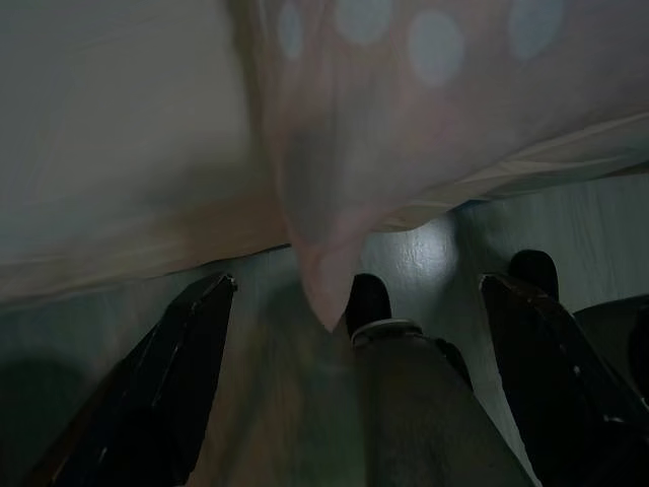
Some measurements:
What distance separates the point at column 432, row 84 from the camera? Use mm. 97 mm
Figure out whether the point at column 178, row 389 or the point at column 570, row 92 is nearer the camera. The point at column 178, row 389
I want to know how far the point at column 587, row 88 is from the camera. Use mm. 106 mm
